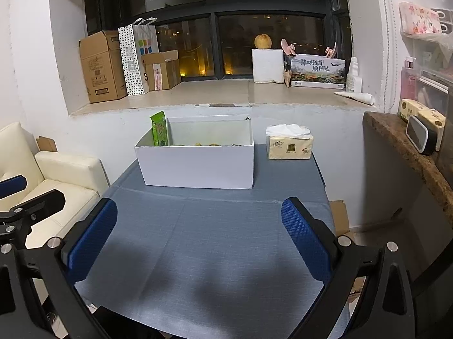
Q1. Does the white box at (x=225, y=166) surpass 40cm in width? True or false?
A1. False.

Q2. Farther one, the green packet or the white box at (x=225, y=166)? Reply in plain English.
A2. Of the green packet and the white box at (x=225, y=166), the camera is farther from the green packet.

